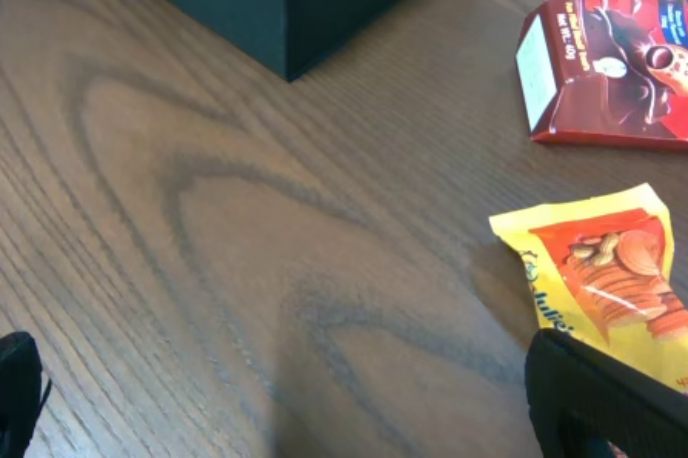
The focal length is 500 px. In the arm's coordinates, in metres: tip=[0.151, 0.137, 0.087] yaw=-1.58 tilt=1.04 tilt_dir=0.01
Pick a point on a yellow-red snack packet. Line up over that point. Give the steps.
Yellow-red snack packet: pixel (593, 245)
Going straight down, the gripper lands at: (287, 449)
Error right in the image: about 0.115 m
Error up in the image: about 0.064 m
Image right, in the arm's axes = (cos(yaw), sin(yaw)) = (cos(-1.58), sin(-1.58)) = (-0.009, -1.000)
Image up, in the arm's axes = (-sin(yaw), cos(yaw)) = (1.000, -0.009)
Move = error right * image right + error up * image up = 0.115 * (-0.009, -1.000) + 0.064 * (1.000, -0.009) = (0.063, -0.116) m
New position = tip + move = (0.151, 0.137) + (0.063, -0.116) = (0.214, 0.021) m
Length of the move = sqrt(0.063^2 + (-0.116)^2) = 0.132 m
Lined up already (within 0.02 m)? 0.132 >= 0.02, so no
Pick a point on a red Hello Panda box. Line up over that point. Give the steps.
Red Hello Panda box: pixel (644, 68)
Going straight down, the gripper lands at: (287, 449)
Error right in the image: about 0.156 m
Error up in the image: about 0.139 m
Image right, in the arm's axes = (cos(yaw), sin(yaw)) = (cos(-1.58), sin(-1.58)) = (-0.009, -1.000)
Image up, in the arm's axes = (-sin(yaw), cos(yaw)) = (1.000, -0.009)
Move = error right * image right + error up * image up = 0.156 * (-0.009, -1.000) + 0.139 * (1.000, -0.009) = (0.138, -0.157) m
New position = tip + move = (0.151, 0.137) + (0.138, -0.157) = (0.289, -0.020) m
Length of the move = sqrt(0.138^2 + (-0.157)^2) = 0.209 m
Lined up already (within 0.02 m)? 0.209 >= 0.02, so no
